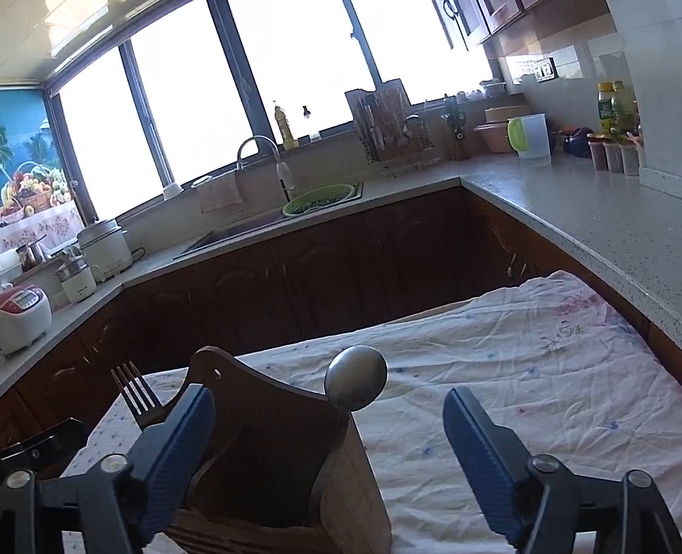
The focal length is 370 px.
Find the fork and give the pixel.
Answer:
[136,398]

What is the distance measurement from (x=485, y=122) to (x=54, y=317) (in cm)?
215.9

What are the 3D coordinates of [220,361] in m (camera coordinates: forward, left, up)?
(0.194, 0.068, -0.047)

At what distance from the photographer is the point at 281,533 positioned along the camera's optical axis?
0.145 meters

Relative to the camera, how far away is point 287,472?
195mm

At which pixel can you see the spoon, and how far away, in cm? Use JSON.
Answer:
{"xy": [355, 378], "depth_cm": 18.3}

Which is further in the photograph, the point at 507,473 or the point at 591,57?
the point at 591,57

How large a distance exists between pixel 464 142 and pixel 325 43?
0.920 meters

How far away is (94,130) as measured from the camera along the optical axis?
186.3cm

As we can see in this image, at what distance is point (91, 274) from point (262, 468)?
66.26 inches

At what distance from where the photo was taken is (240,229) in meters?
1.688

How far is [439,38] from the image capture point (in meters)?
1.521

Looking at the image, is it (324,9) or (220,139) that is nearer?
(324,9)

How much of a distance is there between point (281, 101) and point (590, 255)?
1769 millimetres

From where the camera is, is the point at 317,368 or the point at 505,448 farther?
the point at 317,368

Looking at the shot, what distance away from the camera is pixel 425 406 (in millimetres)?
352

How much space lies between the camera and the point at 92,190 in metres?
2.017

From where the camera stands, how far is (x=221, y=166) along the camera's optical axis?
192.9cm

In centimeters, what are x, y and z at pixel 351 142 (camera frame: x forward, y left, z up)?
(166.2, -5.2, 63.9)
